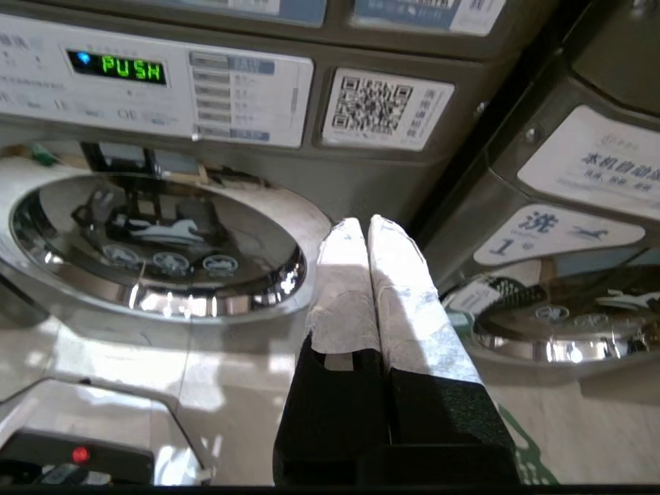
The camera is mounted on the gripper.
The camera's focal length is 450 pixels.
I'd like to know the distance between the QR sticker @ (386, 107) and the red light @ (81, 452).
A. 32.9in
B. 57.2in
A
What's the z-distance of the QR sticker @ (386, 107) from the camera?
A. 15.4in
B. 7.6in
A
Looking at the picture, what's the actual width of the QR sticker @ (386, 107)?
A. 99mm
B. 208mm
A
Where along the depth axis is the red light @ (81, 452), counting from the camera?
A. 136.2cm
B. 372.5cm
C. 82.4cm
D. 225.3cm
C
